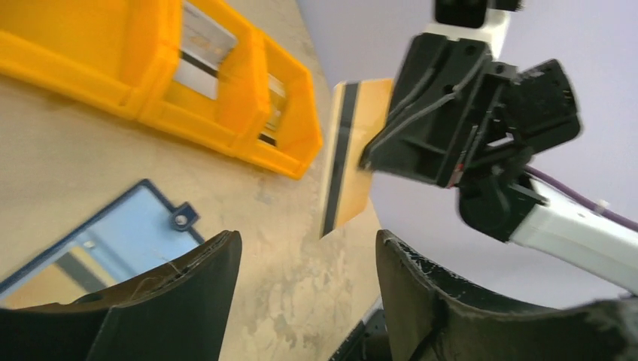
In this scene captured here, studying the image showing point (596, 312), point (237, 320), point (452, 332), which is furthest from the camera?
point (237, 320)

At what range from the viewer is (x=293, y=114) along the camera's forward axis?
0.513 m

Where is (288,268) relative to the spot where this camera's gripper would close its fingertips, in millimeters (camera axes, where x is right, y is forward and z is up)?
(-41, 298, -93)

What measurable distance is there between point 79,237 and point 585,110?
726mm

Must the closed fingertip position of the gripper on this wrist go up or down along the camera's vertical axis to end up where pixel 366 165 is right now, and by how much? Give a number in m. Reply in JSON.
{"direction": "up", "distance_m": 0.035}

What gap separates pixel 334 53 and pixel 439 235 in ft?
1.619

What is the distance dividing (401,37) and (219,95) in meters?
0.452

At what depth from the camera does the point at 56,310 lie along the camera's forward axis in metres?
0.053

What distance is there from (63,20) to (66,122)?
0.105 meters

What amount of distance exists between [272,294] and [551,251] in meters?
0.311

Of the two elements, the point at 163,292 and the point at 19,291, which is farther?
the point at 19,291

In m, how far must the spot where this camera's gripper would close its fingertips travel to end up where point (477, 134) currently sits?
0.155

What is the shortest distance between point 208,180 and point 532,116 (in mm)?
336

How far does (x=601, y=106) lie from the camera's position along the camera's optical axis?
53.7 cm

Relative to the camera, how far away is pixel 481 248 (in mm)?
675

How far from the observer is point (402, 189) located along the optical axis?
0.731 meters

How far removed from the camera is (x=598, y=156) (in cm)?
54.8

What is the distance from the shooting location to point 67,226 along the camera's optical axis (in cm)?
25.2

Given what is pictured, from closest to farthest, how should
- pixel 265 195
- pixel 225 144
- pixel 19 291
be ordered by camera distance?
pixel 19 291
pixel 225 144
pixel 265 195

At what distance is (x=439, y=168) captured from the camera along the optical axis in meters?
0.229

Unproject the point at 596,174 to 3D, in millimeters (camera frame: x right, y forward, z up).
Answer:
(471, 552, 16)

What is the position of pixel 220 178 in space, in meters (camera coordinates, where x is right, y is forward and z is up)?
(-0.128, 0.398, 0.006)

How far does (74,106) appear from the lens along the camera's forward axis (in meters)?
0.285

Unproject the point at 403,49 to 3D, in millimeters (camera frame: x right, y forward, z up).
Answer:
(172, 696, 291)

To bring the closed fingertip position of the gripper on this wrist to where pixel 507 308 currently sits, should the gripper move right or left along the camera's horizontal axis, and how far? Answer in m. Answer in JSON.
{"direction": "right", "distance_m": 0.043}

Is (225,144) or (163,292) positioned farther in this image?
(225,144)

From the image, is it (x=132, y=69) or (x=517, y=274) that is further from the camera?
(x=517, y=274)
